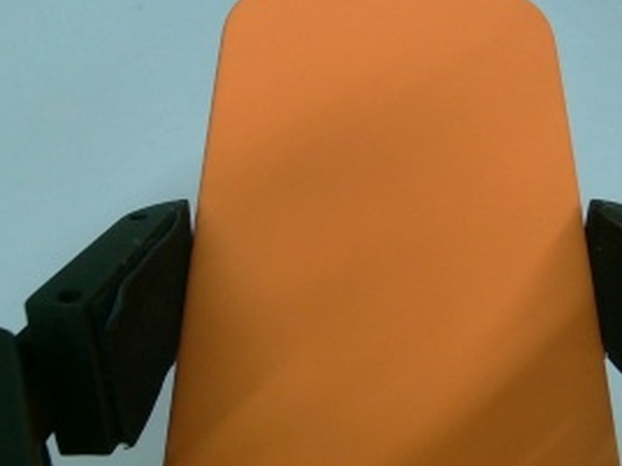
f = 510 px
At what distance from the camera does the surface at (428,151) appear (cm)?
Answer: about 9 centimeters
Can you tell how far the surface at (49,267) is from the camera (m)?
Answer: about 0.22 meters
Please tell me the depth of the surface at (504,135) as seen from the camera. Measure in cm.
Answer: about 9 centimeters
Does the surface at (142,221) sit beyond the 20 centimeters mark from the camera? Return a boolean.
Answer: false
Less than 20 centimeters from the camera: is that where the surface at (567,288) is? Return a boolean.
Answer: true
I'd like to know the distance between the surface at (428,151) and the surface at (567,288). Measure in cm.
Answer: about 3 centimeters
